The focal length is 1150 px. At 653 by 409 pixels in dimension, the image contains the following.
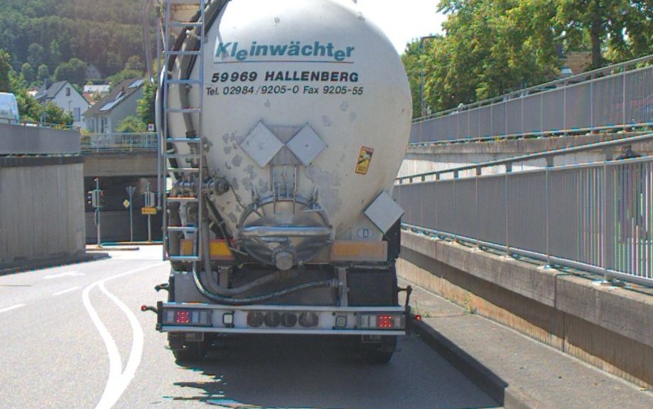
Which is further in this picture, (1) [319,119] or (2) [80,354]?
(2) [80,354]

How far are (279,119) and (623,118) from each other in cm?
1406

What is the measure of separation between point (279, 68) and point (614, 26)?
26.5 meters

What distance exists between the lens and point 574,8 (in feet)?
112

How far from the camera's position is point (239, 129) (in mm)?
10502

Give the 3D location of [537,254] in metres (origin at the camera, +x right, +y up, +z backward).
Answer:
(2.61, -0.59, -14.23)

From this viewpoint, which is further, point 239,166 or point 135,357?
point 135,357

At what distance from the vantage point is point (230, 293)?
34.6 feet

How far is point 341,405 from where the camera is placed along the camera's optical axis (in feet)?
32.4

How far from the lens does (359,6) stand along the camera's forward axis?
10.9m

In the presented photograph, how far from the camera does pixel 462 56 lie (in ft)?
168

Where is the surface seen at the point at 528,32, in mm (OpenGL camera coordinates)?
(6207, 5029, -35601)

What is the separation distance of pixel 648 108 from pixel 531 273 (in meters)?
8.62

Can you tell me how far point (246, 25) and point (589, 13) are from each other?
23.7 metres

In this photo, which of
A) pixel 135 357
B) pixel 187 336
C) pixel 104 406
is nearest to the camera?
pixel 104 406

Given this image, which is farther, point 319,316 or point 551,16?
point 551,16

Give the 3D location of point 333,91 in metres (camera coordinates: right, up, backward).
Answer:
(0.07, 0.99, -10.54)

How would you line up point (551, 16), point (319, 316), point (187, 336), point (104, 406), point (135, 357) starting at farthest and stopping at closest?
point (551, 16)
point (135, 357)
point (187, 336)
point (319, 316)
point (104, 406)

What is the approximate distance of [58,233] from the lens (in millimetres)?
48664

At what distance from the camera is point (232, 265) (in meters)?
11.1

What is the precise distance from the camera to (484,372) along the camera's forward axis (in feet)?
37.3

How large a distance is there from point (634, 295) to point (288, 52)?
367 centimetres

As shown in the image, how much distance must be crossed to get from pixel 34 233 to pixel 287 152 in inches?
1389
